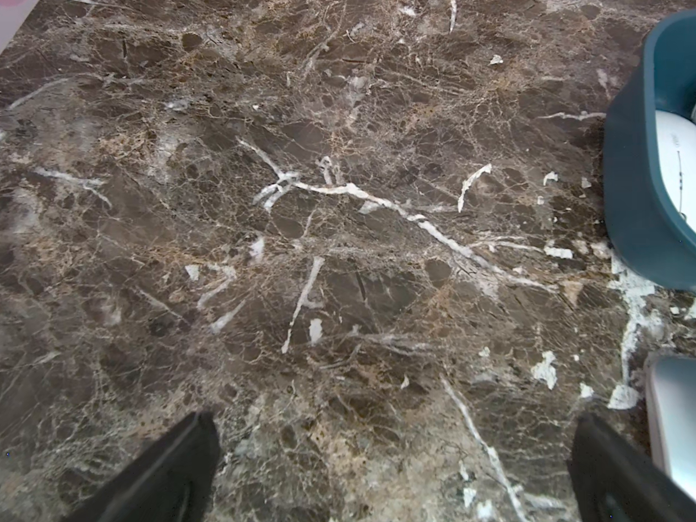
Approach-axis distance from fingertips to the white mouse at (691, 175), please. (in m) 0.148
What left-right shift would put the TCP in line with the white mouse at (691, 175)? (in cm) right: 18.1
